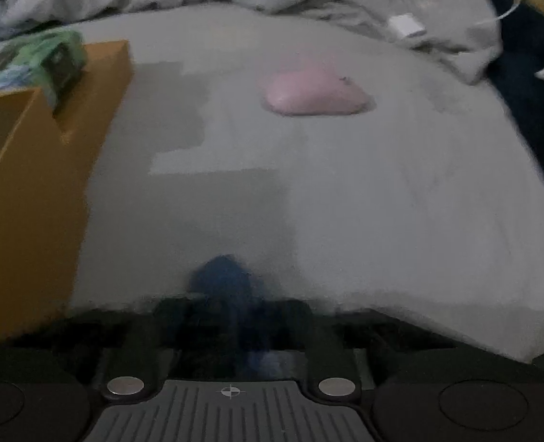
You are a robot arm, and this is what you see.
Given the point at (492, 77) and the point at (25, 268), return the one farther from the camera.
The point at (492, 77)
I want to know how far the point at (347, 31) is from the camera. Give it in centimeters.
About 55.8 cm
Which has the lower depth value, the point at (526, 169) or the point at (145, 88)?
The point at (526, 169)
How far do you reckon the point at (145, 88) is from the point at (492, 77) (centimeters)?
About 53.2 cm
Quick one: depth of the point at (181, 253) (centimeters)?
About 24.9 cm
